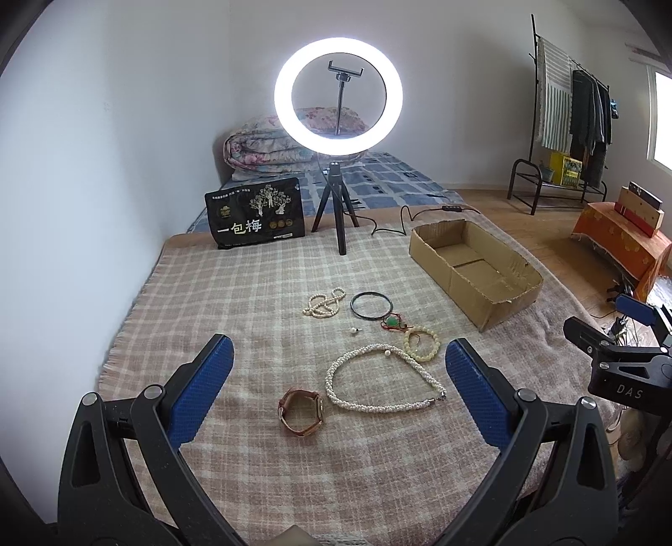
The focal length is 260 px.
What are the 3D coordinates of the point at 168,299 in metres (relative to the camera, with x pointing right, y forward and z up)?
(-0.349, 0.454, -0.071)

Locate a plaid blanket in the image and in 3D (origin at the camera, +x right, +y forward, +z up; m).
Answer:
[261, 286], at (-0.146, 0.486, -0.040)

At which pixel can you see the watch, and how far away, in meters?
(301, 411), 0.283 meters

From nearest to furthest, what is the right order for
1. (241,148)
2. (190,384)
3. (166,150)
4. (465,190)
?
(190,384) < (166,150) < (241,148) < (465,190)

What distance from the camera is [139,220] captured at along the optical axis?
1.638ft

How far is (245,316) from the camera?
0.421 m

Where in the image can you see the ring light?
[338, 97]

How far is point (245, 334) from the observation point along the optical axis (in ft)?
1.267

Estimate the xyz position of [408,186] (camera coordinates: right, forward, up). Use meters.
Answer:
(0.300, 1.018, 0.327)

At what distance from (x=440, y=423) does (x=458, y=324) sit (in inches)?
6.92

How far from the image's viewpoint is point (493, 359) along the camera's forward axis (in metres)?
0.317

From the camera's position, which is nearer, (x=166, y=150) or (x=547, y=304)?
(x=547, y=304)

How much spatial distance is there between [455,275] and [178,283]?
0.558 metres

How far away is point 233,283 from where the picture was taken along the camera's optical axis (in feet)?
1.623

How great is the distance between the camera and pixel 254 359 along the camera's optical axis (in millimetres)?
347

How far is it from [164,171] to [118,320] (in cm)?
46.9

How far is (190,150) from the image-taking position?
80.6 centimetres

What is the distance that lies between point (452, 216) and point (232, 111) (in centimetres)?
146.4

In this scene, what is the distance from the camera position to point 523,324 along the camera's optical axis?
1.181 ft

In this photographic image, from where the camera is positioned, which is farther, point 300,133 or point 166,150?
point 166,150
